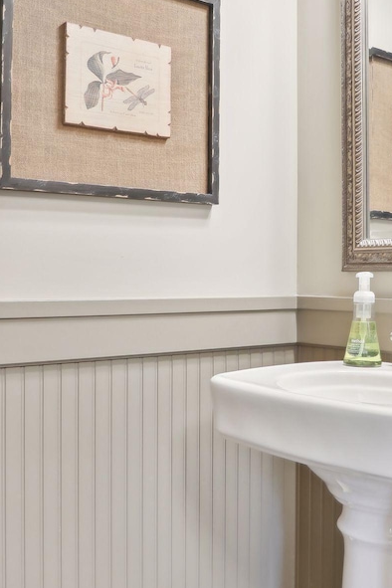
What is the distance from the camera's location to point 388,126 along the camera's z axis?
152 cm

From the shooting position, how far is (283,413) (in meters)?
1.08

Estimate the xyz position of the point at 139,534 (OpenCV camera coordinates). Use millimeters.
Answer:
(-112, 484, 1469)

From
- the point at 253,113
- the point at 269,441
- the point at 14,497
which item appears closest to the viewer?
the point at 269,441

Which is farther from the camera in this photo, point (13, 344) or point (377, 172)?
point (377, 172)

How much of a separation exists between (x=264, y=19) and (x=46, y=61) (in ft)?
1.94

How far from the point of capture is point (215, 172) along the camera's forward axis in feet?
5.12

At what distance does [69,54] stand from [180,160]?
31cm

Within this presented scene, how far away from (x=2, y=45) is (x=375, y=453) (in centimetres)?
93

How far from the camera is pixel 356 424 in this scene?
3.21 feet

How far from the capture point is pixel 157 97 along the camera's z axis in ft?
4.85

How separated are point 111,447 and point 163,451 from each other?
0.12 metres

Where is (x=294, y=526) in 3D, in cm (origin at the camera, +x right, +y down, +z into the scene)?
(24, 56, 175)

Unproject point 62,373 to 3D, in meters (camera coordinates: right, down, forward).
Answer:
(-0.25, 0.15, 1.37)

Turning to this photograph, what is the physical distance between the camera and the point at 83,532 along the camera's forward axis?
54.9 inches

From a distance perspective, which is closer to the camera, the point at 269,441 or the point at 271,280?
the point at 269,441

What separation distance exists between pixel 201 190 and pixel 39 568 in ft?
2.66

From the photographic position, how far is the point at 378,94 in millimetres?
1534

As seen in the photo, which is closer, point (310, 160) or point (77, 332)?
point (77, 332)

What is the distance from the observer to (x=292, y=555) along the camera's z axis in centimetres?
174

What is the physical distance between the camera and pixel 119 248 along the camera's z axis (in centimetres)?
145

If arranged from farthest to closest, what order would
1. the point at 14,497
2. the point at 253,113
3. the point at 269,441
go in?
1. the point at 253,113
2. the point at 14,497
3. the point at 269,441

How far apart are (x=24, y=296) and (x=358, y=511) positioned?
69cm
